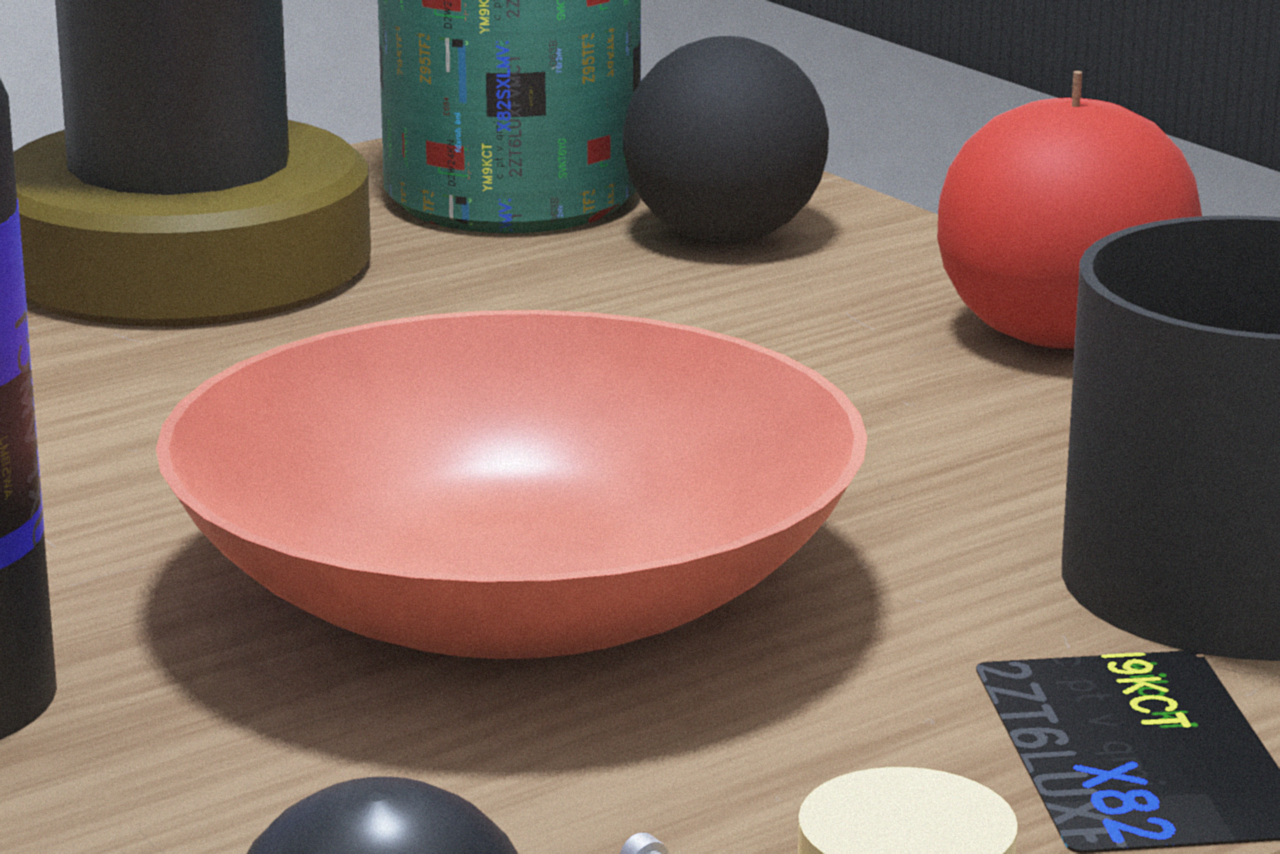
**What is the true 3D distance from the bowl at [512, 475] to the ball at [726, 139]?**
197 millimetres

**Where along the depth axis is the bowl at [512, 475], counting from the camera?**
768 millimetres

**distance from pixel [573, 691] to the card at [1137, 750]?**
127 millimetres

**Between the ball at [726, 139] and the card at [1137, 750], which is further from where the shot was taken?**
the ball

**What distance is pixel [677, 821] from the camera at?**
618 millimetres

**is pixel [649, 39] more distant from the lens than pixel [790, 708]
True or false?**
true

